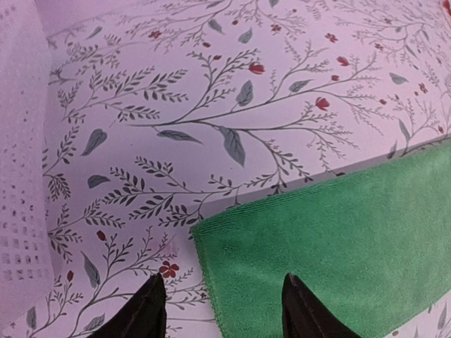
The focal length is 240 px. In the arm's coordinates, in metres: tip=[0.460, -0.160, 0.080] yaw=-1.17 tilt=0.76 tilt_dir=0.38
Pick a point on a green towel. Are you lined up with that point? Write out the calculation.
Green towel: pixel (363, 236)
Where the gripper would land if it went straight down: (222, 268)
Gap right in the picture: about 0.115 m
Gap up in the picture: about 0.018 m
Picture right, in the arm's axes = (cos(yaw), sin(yaw)) = (cos(-1.17), sin(-1.17)) = (0.390, -0.921)
Picture up, in the arm's axes = (-sin(yaw), cos(yaw)) = (0.921, 0.390)
Move = gap right * picture right + gap up * picture up = 0.115 * (0.390, -0.921) + 0.018 * (0.921, 0.390) = (0.061, -0.099) m
Goal = tip + move = (0.460, -0.160) + (0.061, -0.099) = (0.521, -0.259) m
Length of the move = sqrt(0.061^2 + (-0.099)^2) = 0.116 m
Lined up (within 0.02 m)? 0.116 >= 0.02, so no
